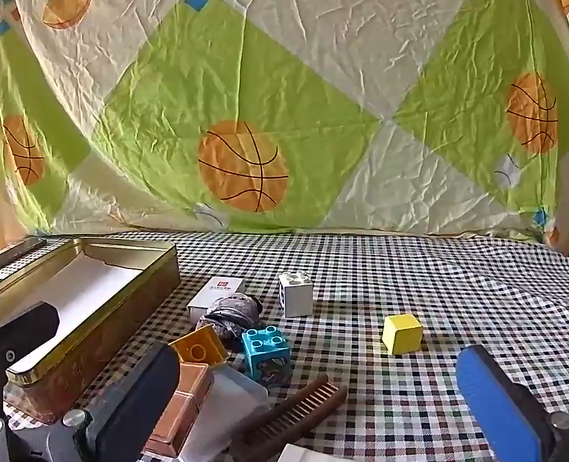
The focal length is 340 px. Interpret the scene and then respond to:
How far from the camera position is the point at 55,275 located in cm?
41.0

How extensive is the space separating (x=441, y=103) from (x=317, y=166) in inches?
9.60

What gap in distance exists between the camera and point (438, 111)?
19.85 inches

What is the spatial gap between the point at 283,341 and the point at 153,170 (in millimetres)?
448

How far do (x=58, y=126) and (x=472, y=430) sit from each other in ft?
2.607

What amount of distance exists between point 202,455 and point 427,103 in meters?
0.567

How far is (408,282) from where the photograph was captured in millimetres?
420

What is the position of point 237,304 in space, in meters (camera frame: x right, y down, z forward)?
(-0.041, 0.064, 0.286)

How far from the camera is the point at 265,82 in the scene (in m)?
0.512

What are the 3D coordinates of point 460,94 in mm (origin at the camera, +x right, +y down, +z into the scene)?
(299, -244, 491)

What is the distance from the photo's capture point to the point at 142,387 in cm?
8.1

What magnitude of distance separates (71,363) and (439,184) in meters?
0.580

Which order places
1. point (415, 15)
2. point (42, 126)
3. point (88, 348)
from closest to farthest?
point (88, 348), point (415, 15), point (42, 126)

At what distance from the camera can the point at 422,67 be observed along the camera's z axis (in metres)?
0.486

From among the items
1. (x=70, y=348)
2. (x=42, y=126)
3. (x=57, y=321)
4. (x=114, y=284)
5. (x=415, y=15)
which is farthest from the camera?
(x=42, y=126)

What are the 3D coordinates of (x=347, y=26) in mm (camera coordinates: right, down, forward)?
(95, -341, 477)

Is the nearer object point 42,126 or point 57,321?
point 57,321

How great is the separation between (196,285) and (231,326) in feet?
0.526

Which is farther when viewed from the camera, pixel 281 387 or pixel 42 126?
pixel 42 126

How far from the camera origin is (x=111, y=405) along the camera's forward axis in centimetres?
7.0

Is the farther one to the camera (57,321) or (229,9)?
(229,9)

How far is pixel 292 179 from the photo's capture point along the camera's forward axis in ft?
1.823

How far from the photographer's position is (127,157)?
0.567m
